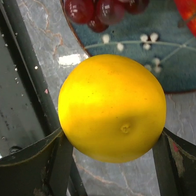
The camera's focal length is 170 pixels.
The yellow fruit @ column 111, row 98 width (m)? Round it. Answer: Probably around 0.07m.
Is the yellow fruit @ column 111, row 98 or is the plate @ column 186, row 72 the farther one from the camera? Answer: The plate lies farther out.
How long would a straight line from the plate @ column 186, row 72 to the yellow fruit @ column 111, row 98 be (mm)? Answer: approx 114mm
